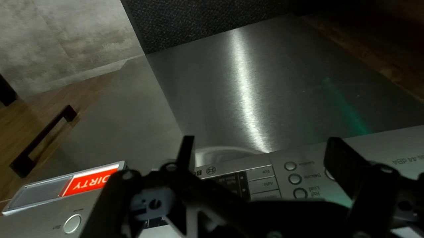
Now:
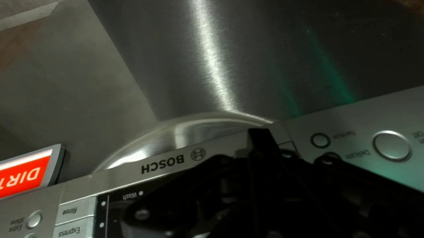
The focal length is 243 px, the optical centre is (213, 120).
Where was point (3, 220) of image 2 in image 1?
[88, 203]
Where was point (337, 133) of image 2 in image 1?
[302, 162]
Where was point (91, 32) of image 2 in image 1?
[148, 85]
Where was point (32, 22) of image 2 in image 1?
[106, 74]
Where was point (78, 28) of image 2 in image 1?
[139, 81]
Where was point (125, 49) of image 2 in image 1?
[171, 98]
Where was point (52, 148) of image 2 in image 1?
[119, 163]
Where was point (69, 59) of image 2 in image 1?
[132, 104]
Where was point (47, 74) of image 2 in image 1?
[116, 114]
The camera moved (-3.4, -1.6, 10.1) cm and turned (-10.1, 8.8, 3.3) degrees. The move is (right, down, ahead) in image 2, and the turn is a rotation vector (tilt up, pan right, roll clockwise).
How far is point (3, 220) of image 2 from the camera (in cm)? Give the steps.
Same point in image 1: (88, 203)
Lens distortion: small
Without the rotation = (88, 203) rotated by (10.1, -8.8, -3.3) degrees = (48, 171)
Disparity in y = 171 - 220 = -49 px
Pixels from centre = 171 - 120 = 51 px
Depth = (focal length * move down - pixels from centre * move ahead) / disparity = (243 * (-1.6) - 51 * 10.1) / (-49) = (-388.8 - 515.1) / (-49) = -903.9 / (-49) = 18.4 cm
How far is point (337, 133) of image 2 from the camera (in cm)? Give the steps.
Same point in image 1: (302, 162)
Lens distortion: small
Without the rotation = (302, 162) rotated by (10.1, -8.8, -3.3) degrees = (262, 114)
Disparity in x = 262 - 337 = -75 px
Pixels from centre = 262 - 213 = 49 px
Depth = (focal length * move right - pixels from centre * move ahead) / disparity = (243 * (-3.4) - 49 * 10.1) / (-75) = (-826.2 - 494.9) / (-75) = -1321.1 / (-75) = 17.6 cm
